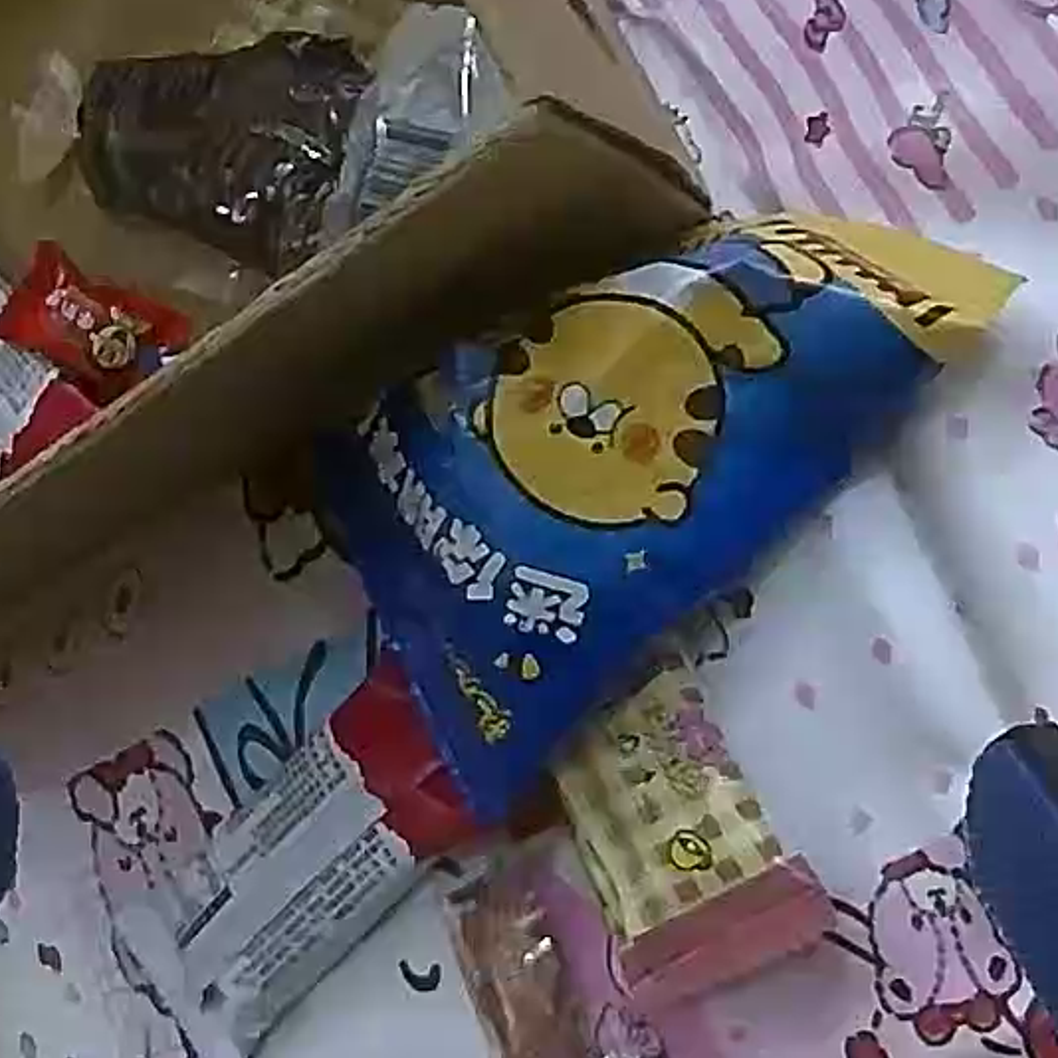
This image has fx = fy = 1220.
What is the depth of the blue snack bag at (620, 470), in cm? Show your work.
Actual span ~ 5.4 cm
Edge pixels: (487, 340), (740, 588)
Span in the image = sqrt((740 - 487)**2 + (588 - 340)**2) = 354 px
Distance = focal length * actual span / span in the image = 1220 * 5.4 / 354 = 18.6 cm
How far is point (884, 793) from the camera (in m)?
0.178
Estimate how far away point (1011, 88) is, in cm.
18.4
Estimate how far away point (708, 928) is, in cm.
17.5
